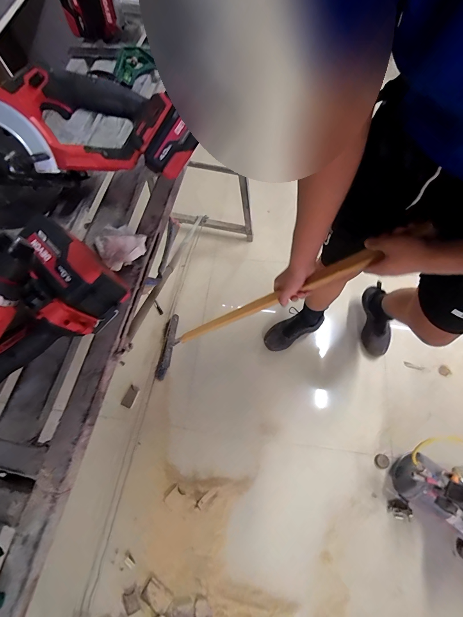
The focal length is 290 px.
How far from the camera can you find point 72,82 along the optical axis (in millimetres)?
360

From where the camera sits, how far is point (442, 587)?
93.6cm

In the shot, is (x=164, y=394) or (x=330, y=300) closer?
(x=330, y=300)

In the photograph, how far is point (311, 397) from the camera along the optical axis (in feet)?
3.886

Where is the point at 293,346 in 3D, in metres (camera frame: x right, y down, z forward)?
(0.275, 0.166, 1.264)

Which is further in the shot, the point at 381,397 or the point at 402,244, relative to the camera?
the point at 381,397

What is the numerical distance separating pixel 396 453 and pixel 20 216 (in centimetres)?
133.1

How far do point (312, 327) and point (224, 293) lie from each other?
455 millimetres

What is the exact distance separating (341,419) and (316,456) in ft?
0.580

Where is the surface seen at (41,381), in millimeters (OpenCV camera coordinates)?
(-232, 89, 349)

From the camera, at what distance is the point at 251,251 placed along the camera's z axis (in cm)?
149.3

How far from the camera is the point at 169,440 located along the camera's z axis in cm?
111.8

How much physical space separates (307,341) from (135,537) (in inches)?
38.43

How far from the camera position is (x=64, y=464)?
31.4 cm

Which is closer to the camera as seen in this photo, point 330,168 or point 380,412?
point 330,168

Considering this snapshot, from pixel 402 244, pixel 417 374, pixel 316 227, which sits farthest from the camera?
pixel 417 374

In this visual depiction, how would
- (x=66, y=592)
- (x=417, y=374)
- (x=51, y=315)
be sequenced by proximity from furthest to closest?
(x=417, y=374)
(x=66, y=592)
(x=51, y=315)

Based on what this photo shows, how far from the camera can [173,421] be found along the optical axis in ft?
3.756

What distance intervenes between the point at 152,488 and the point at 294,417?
596 mm

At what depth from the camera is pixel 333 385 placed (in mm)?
1196

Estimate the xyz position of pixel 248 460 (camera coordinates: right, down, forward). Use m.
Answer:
(0.064, 0.585, 1.102)

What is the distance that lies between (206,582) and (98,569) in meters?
0.368

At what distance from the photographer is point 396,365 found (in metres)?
1.214
